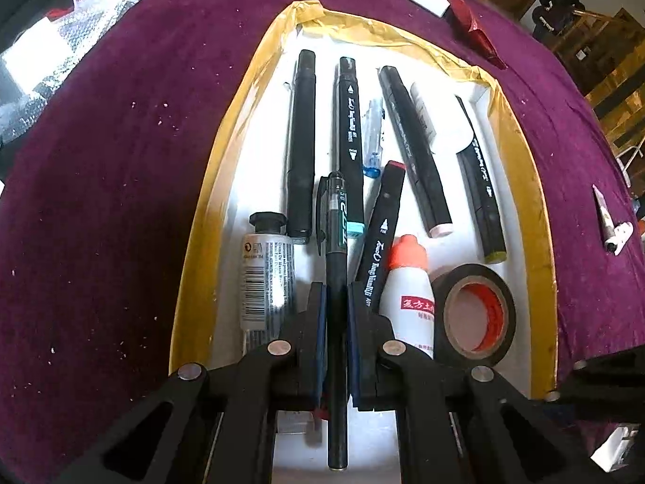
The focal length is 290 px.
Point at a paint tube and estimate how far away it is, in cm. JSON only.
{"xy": [265, 276], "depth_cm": 11.6}
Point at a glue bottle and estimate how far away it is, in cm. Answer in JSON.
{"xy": [408, 295], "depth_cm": 12.1}
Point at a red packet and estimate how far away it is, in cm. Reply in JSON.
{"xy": [473, 28], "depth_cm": 28.5}
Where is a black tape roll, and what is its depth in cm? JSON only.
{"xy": [476, 315], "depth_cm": 14.7}
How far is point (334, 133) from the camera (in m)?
0.172
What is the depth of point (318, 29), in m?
0.182
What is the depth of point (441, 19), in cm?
33.5
